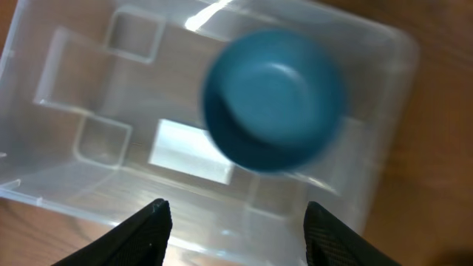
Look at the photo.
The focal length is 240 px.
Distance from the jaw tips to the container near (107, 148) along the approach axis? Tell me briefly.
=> 24.4 cm forward.
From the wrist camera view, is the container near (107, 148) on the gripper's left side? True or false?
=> True
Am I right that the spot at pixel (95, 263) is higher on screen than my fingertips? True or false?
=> False.
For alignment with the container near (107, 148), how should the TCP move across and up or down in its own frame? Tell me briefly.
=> It's 19.3 cm left and 10.2 cm down.
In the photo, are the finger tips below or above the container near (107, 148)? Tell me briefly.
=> In the photo, the finger tips are below the container near (107, 148).
